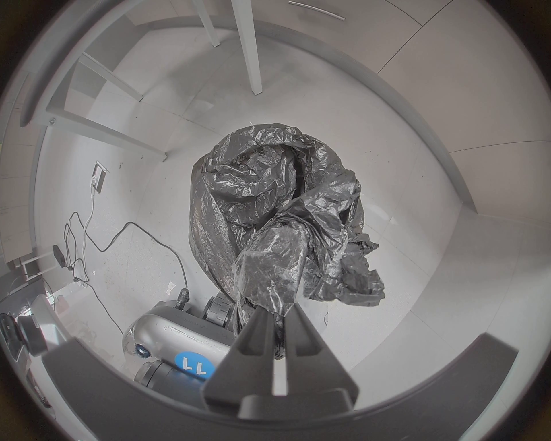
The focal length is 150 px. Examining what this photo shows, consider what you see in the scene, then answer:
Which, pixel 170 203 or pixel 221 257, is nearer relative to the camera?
pixel 221 257

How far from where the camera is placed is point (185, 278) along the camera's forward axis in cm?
41.0

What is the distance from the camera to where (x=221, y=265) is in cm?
16.3

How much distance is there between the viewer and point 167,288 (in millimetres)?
457

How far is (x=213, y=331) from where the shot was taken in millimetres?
286

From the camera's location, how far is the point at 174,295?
462 millimetres

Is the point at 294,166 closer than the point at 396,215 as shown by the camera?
Yes

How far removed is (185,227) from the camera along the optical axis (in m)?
0.43

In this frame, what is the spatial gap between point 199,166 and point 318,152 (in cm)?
14.5

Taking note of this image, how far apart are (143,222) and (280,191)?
54.9 centimetres

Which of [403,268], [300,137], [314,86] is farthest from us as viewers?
[403,268]

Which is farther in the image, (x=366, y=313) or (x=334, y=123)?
(x=366, y=313)

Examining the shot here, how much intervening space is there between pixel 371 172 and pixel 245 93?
18.88 inches

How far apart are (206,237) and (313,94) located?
0.52m

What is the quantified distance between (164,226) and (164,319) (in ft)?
0.97

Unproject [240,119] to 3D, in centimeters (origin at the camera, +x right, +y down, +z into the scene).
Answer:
(-10.5, -30.2, 39.1)

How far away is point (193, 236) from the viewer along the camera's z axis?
170 millimetres

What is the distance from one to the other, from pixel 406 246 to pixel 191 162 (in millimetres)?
829

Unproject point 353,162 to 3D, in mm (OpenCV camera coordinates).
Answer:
(244, -183, 418)

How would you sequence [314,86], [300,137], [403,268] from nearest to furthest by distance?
1. [300,137]
2. [314,86]
3. [403,268]

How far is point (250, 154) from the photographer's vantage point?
0.15 meters

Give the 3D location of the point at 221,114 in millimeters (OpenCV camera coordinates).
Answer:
(-167, -327, 385)

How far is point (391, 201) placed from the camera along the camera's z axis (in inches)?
17.31
